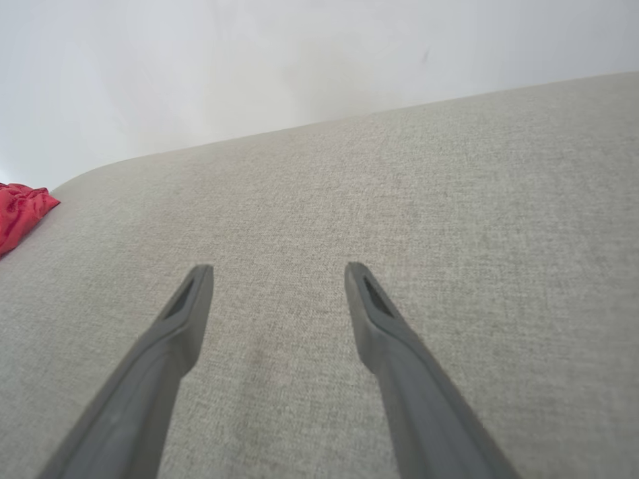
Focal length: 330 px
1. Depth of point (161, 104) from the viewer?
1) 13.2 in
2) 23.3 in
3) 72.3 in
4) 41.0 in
2
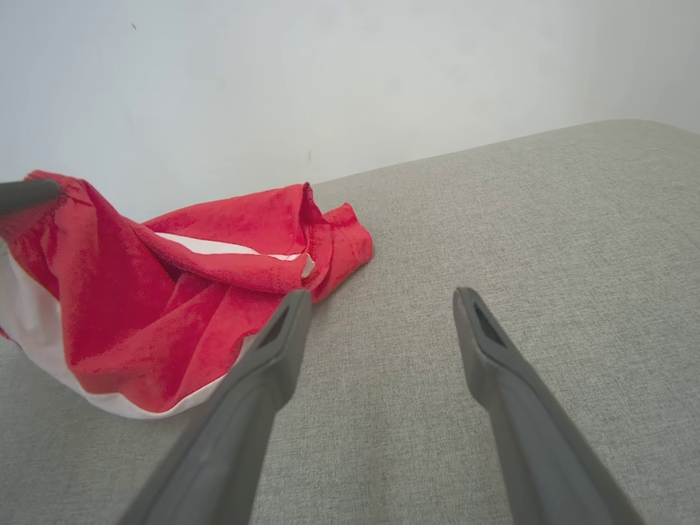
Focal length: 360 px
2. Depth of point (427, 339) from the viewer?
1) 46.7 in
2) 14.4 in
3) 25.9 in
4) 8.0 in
4
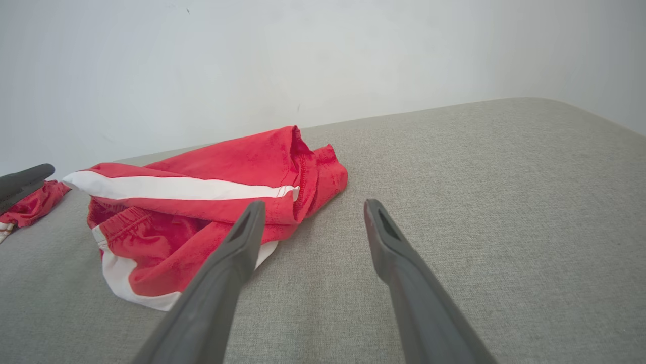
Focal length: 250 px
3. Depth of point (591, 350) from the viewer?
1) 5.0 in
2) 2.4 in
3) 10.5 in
1
